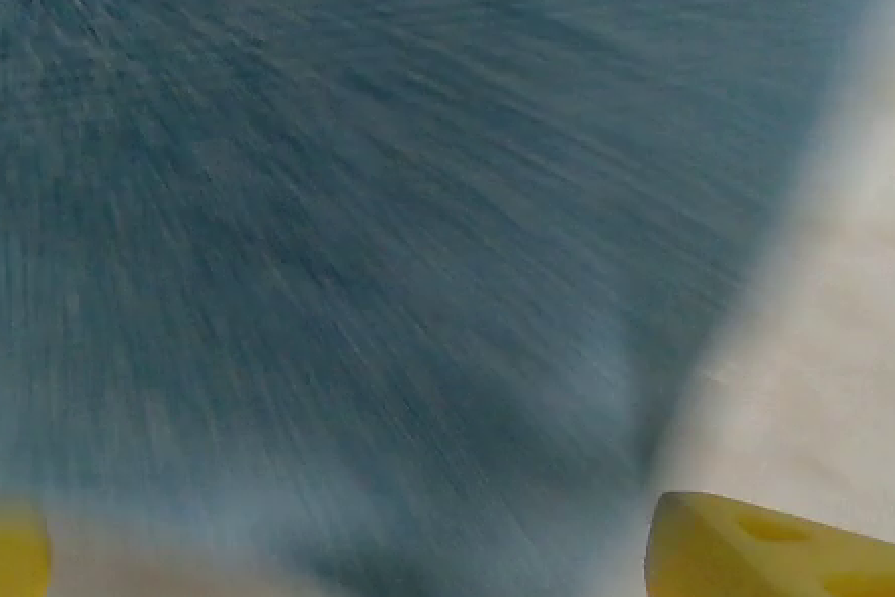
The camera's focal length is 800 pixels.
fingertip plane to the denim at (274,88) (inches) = 2.2
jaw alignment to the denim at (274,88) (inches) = 0.5 left, 1.5 up
